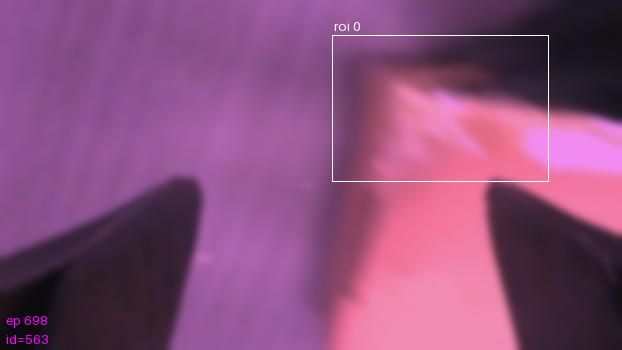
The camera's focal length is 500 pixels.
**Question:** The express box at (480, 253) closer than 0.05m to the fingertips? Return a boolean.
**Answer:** false

